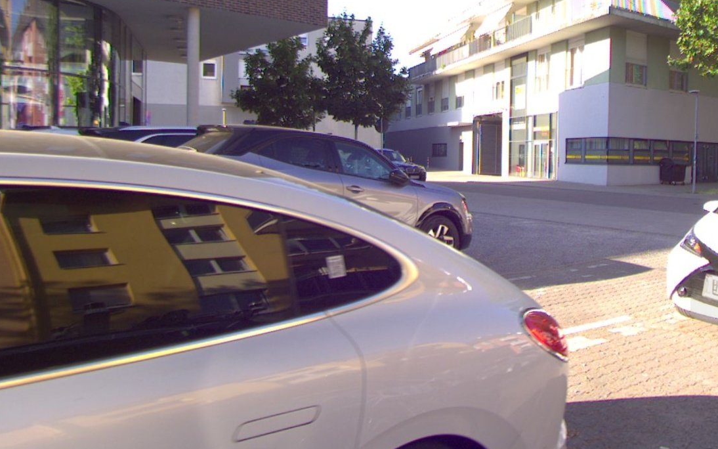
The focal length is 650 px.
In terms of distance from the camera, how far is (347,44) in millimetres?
27516

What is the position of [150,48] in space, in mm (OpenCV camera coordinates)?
(-9087, -7497, 29574)

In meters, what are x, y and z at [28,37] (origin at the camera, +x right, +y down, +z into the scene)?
(-12.67, -7.05, 26.54)

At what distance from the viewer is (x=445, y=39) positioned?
165ft

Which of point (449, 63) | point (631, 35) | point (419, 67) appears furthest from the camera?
point (419, 67)

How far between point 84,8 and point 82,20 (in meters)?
1.55

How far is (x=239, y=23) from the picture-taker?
22931 millimetres

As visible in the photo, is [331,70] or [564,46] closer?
[331,70]

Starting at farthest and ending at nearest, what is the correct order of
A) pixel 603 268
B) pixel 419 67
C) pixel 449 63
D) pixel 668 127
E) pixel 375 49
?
pixel 419 67 > pixel 449 63 > pixel 668 127 > pixel 375 49 > pixel 603 268

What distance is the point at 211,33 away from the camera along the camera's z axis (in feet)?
81.7

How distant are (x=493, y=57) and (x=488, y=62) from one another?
167 cm

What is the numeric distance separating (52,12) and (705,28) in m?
24.7

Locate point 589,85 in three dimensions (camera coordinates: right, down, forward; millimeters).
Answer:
(12308, -7146, 33246)

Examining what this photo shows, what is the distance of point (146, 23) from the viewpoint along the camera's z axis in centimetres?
2381

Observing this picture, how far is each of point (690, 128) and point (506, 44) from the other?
1200cm

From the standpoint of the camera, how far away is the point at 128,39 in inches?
1072

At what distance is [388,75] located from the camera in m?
25.6

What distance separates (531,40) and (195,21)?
23.4m

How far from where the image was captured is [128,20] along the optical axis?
2312 cm

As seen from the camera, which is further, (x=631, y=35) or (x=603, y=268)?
(x=631, y=35)

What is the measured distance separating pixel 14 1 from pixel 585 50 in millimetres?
25966

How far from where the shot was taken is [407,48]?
198ft

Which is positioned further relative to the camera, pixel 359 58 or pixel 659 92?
pixel 659 92
